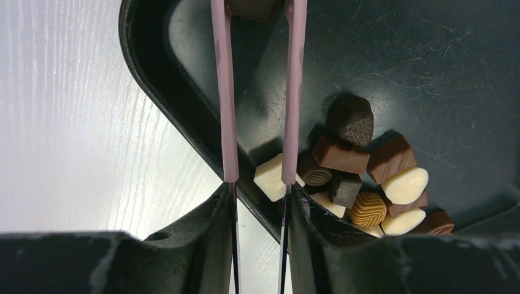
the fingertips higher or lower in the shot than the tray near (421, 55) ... lower
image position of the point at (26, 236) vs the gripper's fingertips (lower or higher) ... lower
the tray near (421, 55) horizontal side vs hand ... right
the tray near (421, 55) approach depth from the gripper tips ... 67 mm
